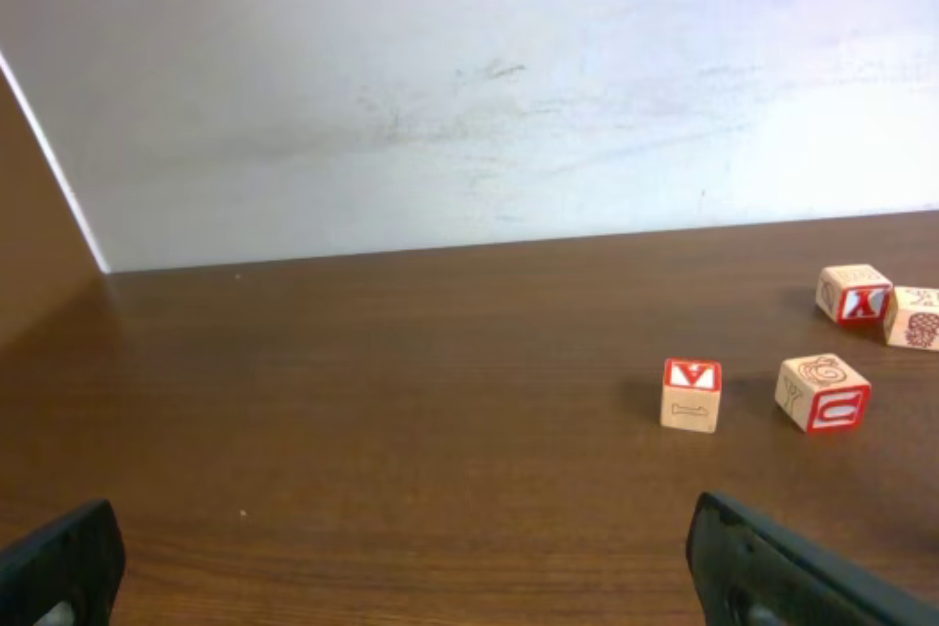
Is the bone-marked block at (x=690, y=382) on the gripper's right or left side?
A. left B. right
B. right
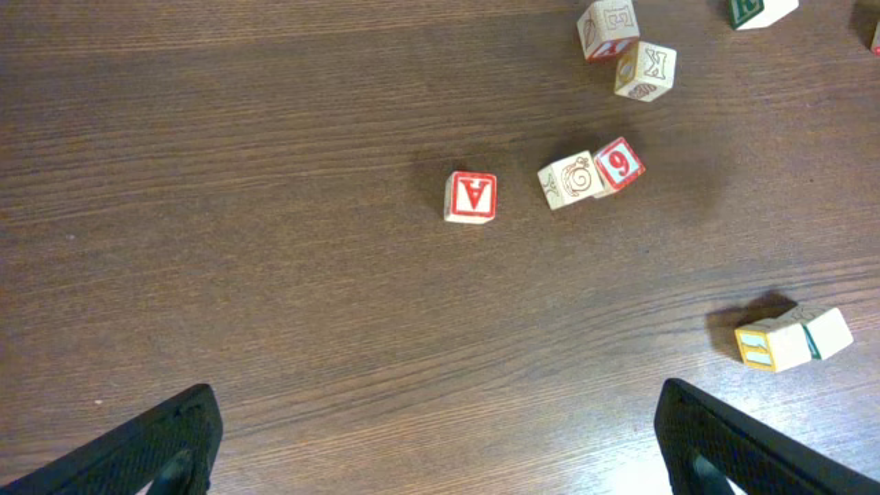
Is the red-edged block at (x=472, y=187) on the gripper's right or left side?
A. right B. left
A. right
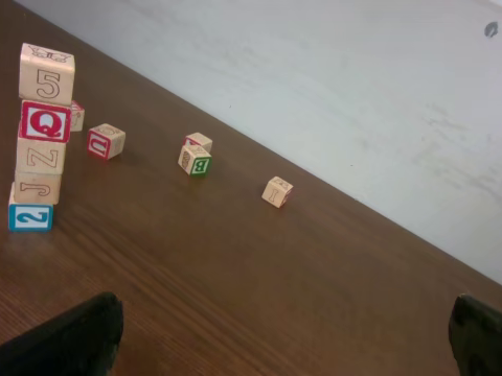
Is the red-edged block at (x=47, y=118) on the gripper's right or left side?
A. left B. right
A. left
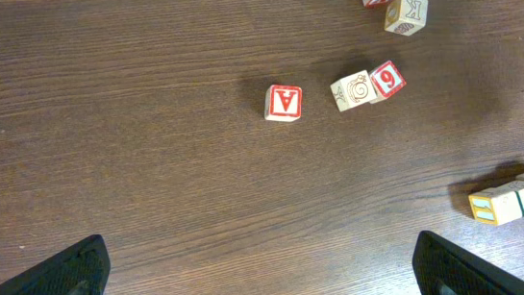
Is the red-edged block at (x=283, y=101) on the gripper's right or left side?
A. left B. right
B. right
